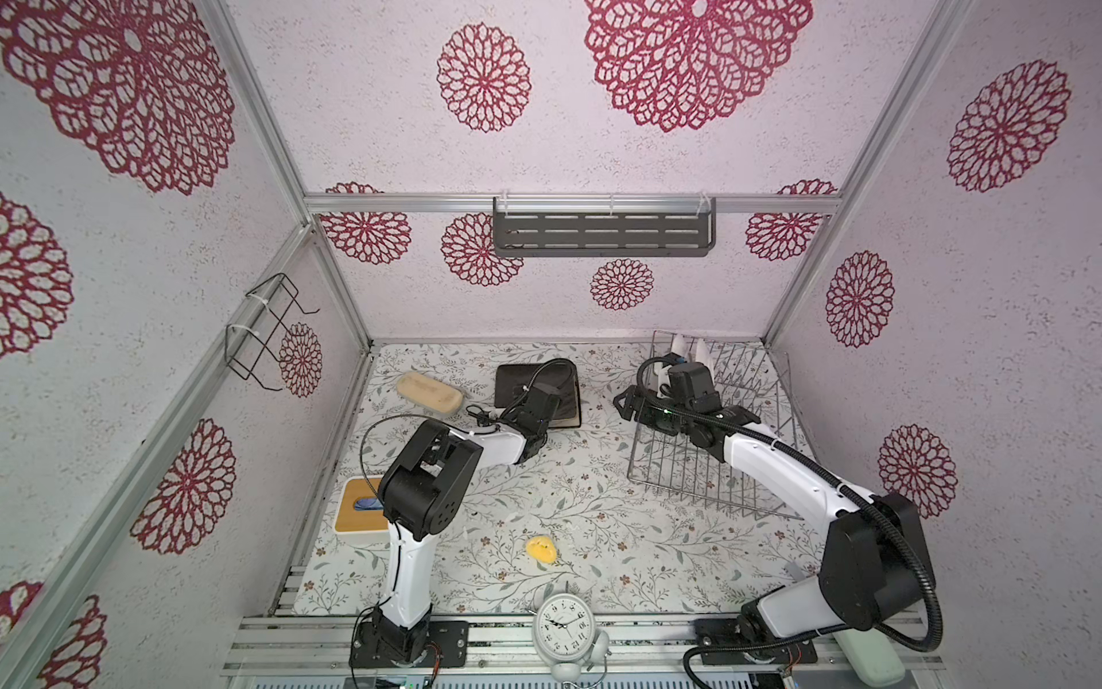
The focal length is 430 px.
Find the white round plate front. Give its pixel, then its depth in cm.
(679, 342), 100.8 cm
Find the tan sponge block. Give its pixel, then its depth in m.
(419, 388), 1.076 m
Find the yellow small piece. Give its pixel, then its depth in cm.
(542, 548), 84.0 cm
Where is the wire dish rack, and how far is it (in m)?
(760, 380), 1.150 m
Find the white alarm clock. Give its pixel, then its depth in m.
(564, 634), 0.732 m
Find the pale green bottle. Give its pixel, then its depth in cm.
(873, 657), 71.8 cm
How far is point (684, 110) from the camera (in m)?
0.821
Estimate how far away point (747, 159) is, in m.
0.889
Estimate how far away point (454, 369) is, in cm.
117.3
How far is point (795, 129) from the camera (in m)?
0.850
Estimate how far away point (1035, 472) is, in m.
0.602
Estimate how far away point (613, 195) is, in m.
0.939
